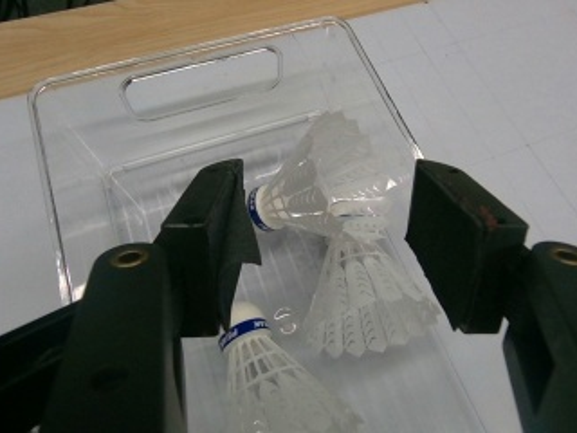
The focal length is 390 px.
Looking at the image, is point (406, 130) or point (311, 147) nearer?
point (311, 147)

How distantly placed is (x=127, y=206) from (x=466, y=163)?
0.221 m

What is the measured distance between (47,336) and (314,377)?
0.157 meters

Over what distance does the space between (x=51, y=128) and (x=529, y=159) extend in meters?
0.322

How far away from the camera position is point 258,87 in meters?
0.281

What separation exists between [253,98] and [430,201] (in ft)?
0.666

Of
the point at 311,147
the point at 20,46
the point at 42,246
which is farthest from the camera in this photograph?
the point at 20,46

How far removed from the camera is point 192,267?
3.27 inches

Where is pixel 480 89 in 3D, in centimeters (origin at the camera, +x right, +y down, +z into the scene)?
(14.5, -9.6, 28.7)

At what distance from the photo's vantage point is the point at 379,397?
0.202 m

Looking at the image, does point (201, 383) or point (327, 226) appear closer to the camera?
point (327, 226)

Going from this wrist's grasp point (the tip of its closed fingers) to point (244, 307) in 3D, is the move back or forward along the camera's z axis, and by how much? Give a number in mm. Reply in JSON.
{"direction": "forward", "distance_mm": 87}

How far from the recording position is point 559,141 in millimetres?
270

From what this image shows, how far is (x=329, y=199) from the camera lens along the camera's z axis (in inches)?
6.47

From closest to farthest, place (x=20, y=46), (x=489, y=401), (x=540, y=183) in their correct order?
(x=489, y=401) < (x=540, y=183) < (x=20, y=46)

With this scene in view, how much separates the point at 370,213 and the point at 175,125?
147mm

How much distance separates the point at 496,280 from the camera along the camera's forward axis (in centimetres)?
8.1

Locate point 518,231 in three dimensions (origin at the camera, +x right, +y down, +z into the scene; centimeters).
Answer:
(4.7, 0.3, 7.7)

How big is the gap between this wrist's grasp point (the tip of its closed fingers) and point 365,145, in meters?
0.106

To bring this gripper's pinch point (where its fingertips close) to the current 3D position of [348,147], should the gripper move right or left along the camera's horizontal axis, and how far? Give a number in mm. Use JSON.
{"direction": "right", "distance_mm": 21}

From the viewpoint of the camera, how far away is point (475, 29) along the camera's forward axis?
1.021 feet

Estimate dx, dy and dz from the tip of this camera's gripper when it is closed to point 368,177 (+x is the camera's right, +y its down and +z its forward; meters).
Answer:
(0.032, -0.016, 0.100)

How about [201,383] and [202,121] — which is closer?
[201,383]

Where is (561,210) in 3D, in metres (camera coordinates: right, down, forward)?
(0.181, -0.004, 0.248)

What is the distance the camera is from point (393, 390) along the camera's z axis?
204mm

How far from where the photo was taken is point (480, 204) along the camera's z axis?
0.281 feet

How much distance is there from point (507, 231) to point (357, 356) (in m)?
0.148
